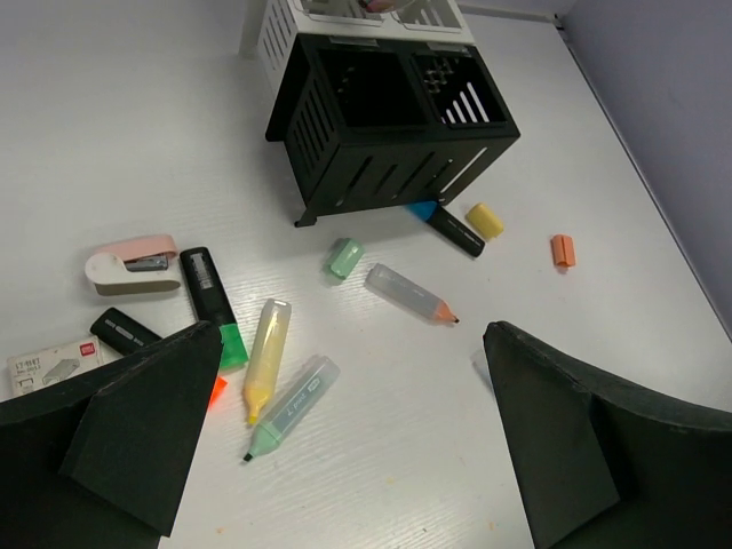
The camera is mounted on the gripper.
[request] Which way does the small box near column 46, row 366 travel if it's shoved outward, away from the photo's middle, left or right?
[reply] left
[request] Suppose a toss meant for the pink-and-white stapler hit the green cap near column 343, row 256 instead. Did it go wide to the left or right of the target, as seen by the camera?
[reply] right
[request] Does a leftward nudge carry the pink-and-white stapler toward the centre or away from the centre of the image?
[reply] away from the centre
[request] If the picture were rotated 270 degrees clockwise, would the green-capped black marker near column 209, row 300 appear above or below the yellow cap near column 485, row 220?
[reply] below
[request] Reading the objects left to right like words in a sentence, does the yellow cap near column 485, row 220 come after or before the yellow marker near column 265, row 357?
[reply] after
[request] If a hook dragged the green-capped black marker near column 209, row 300 horizontally until it lined up with the picture's centre, would it move right or left?
[reply] right
